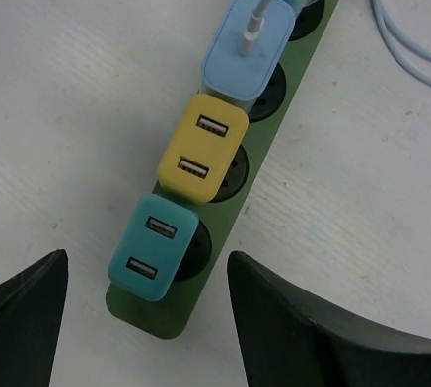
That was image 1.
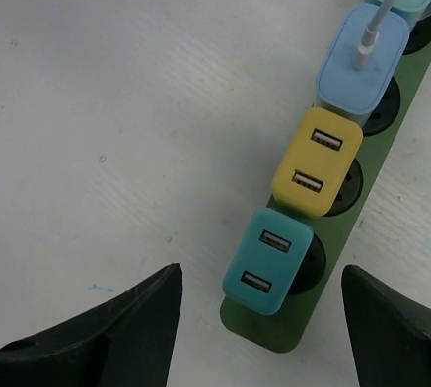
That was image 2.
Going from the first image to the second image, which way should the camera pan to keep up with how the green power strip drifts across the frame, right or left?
right
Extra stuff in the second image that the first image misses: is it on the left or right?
left
